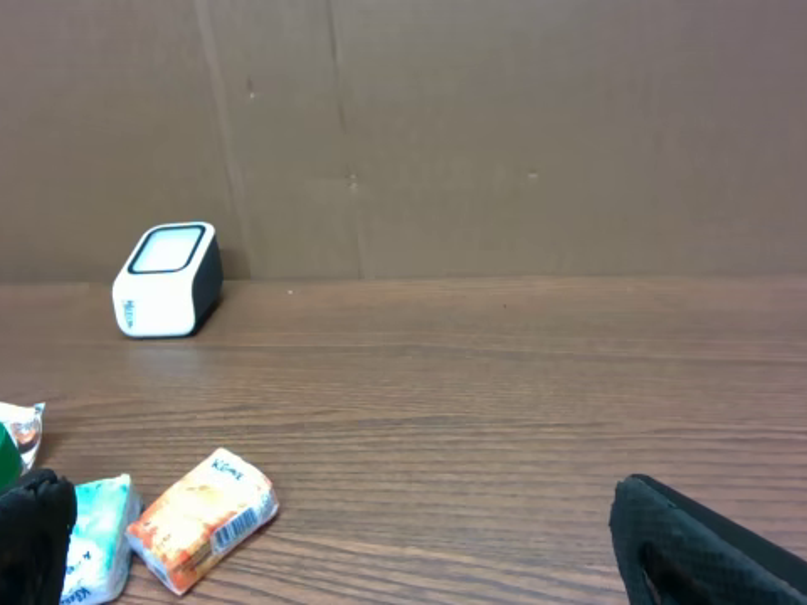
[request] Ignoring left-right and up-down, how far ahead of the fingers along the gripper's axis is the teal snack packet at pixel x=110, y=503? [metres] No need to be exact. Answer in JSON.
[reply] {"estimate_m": 0.17}
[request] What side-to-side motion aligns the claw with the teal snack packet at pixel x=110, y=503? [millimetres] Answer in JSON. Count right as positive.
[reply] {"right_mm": -145}
